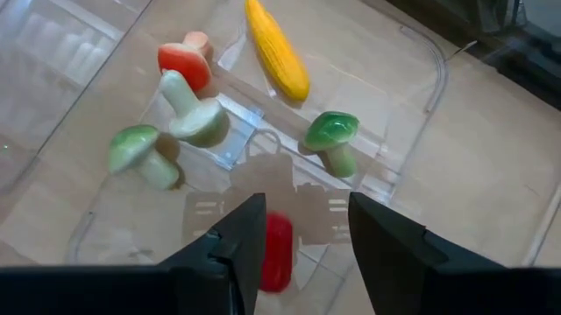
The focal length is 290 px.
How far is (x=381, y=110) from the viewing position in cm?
17.1

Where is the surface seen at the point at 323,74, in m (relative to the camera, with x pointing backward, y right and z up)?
(-0.171, 0.026, 0.049)

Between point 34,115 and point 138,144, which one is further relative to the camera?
point 34,115

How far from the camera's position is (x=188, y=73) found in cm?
14.2

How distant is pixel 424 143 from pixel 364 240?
10.3 centimetres

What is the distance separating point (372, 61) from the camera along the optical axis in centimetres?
17.3

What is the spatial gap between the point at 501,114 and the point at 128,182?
0.226 meters

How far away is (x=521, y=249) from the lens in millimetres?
167

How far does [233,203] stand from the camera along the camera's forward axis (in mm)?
162

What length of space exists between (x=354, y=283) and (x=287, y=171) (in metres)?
0.074

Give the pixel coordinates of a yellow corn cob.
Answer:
[276, 50]

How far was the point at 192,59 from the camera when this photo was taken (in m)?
0.140

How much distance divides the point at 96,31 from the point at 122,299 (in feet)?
0.595

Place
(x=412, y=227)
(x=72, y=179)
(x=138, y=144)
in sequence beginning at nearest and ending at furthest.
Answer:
(x=412, y=227), (x=138, y=144), (x=72, y=179)

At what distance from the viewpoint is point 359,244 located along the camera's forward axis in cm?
9.7

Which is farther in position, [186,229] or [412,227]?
[186,229]

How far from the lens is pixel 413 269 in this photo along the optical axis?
0.213 feet

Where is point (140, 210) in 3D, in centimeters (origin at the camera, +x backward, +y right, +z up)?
(-15.9, -7.8, -3.0)
